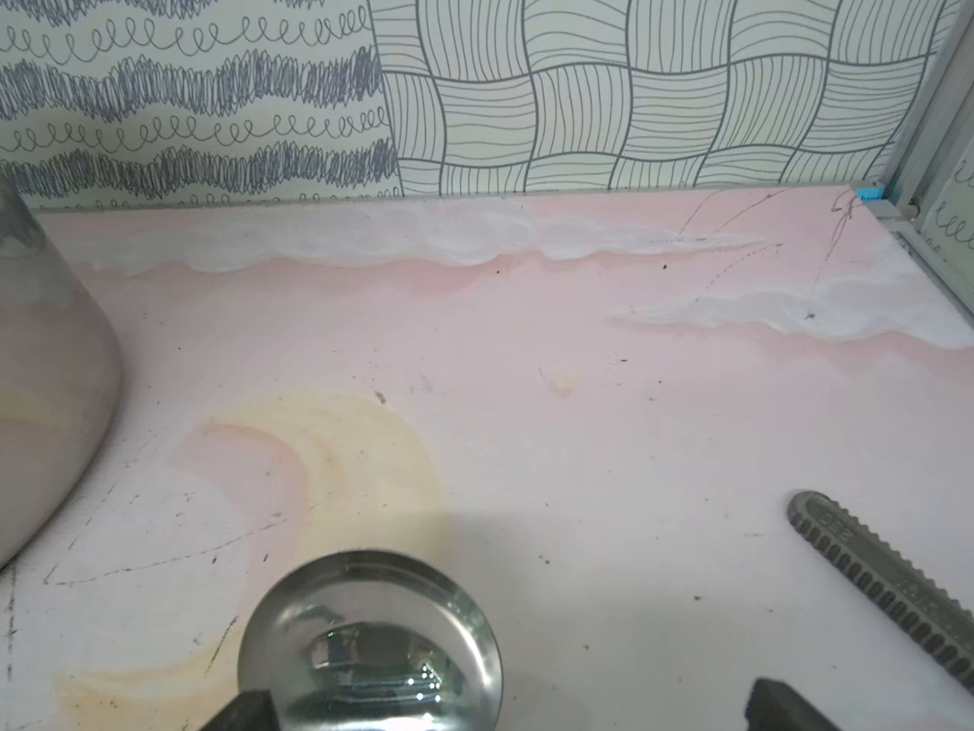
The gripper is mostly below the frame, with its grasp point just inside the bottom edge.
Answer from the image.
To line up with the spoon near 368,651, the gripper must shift left.
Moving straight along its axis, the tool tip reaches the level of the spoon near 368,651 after 0.03m.
